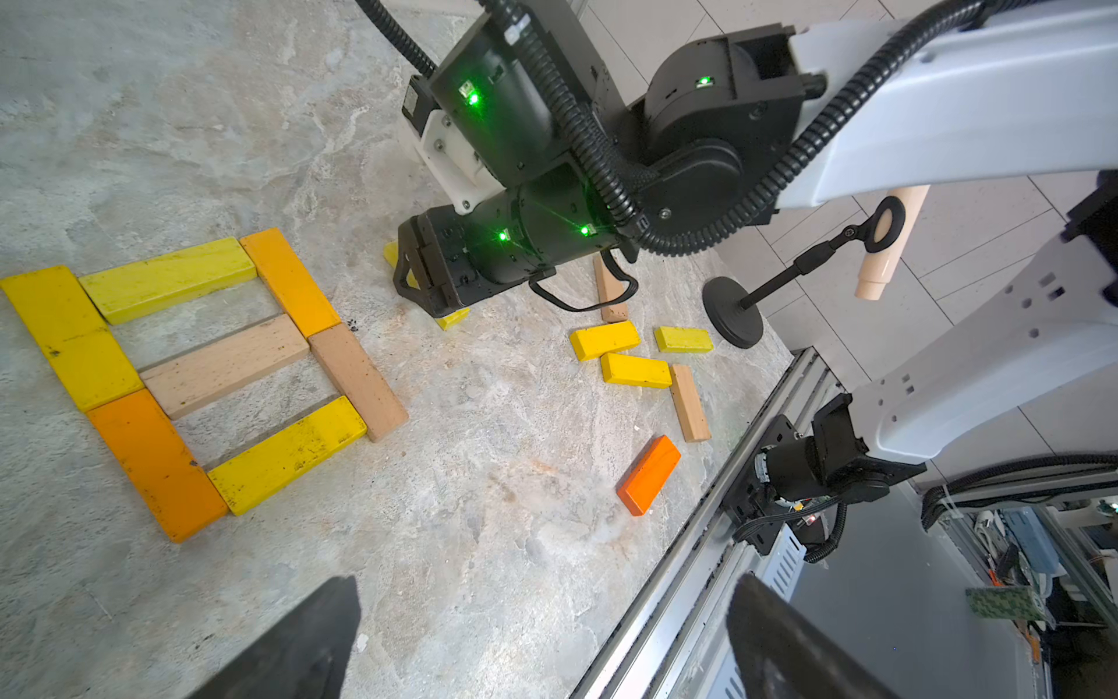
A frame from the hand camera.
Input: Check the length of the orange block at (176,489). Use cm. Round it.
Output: roughly 9 cm
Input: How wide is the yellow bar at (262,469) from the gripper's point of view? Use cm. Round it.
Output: roughly 3 cm
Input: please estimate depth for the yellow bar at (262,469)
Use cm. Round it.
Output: roughly 25 cm
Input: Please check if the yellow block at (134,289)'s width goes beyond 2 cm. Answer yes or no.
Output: yes
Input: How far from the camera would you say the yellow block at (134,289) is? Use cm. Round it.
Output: roughly 25 cm
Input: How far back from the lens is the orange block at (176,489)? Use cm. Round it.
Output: roughly 22 cm
